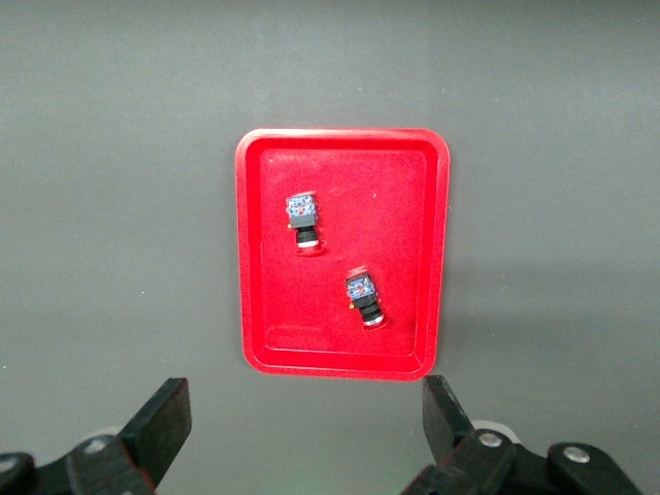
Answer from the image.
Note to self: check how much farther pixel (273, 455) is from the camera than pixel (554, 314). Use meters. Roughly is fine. 0.08 m
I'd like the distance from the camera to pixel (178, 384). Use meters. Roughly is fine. 0.14 m
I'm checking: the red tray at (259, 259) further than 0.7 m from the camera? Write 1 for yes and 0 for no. 0
